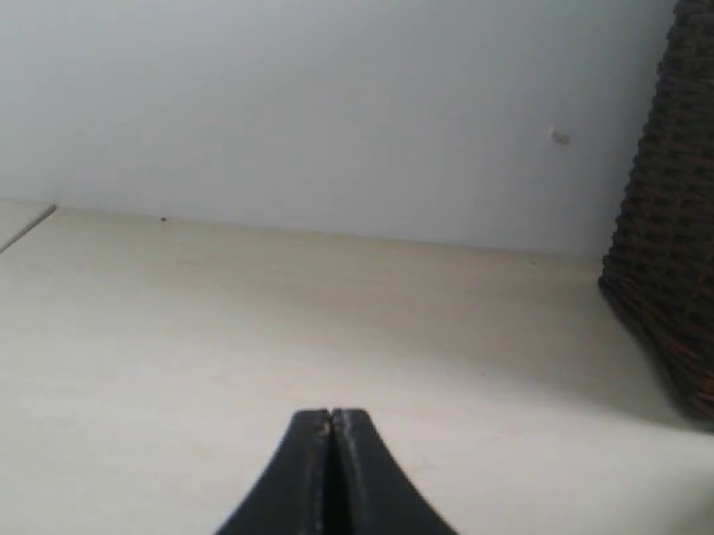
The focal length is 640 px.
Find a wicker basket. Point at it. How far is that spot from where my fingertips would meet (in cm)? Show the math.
Where the fingertips would meet: pixel (333, 456), depth ≈ 12.0 cm
Wicker basket: pixel (674, 264), depth ≈ 49.1 cm
Ahead = object depth − fingertip depth = 49.1 − 12.0 = 37.1 cm
Right of the fingertips ≈ 26.2 cm
Down from the fingertips ≈ -4.7 cm
Total distance = √(ahead² + right² + down²) = √(37.1² + 26.2² + (-4.7)²) = 45.7 cm
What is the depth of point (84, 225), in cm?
69.4
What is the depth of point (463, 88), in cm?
61.4
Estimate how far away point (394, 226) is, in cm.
69.5
